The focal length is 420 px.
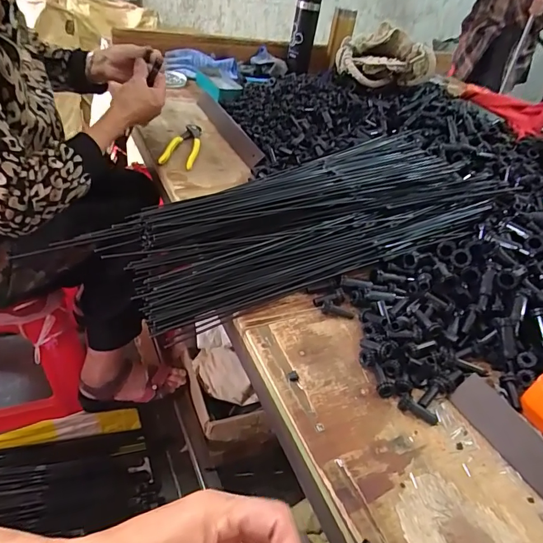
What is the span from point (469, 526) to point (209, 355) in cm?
72.3

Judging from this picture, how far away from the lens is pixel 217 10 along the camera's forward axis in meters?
2.46

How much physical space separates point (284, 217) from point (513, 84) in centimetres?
213.9

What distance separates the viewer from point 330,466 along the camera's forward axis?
0.37m

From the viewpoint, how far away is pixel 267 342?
1.508 feet

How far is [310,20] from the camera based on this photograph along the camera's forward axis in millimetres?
1120

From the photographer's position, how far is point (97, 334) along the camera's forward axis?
2.928ft

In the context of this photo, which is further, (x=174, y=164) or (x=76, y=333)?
(x=76, y=333)

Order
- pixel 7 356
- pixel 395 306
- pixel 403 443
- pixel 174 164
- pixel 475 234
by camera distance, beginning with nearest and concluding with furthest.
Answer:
pixel 403 443, pixel 395 306, pixel 475 234, pixel 174 164, pixel 7 356

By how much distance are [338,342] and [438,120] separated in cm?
69.5

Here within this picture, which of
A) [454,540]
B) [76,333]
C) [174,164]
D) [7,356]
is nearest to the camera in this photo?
[454,540]

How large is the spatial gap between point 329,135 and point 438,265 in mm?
408

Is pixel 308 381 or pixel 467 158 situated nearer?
pixel 308 381

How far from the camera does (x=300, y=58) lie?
118.5cm

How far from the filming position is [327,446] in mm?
379

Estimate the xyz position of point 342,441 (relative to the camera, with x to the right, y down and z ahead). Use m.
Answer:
(0.064, 0.155, 0.385)

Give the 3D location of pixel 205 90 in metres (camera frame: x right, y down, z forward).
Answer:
(-0.155, -0.425, 0.998)

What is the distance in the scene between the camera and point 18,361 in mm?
1273

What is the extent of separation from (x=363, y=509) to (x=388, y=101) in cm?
93.1

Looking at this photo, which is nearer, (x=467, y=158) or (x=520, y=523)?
(x=520, y=523)

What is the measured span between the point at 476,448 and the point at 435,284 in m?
0.20

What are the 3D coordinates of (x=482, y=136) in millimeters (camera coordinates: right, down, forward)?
(440, -282, 884)

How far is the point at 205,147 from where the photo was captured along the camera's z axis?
31.27 inches
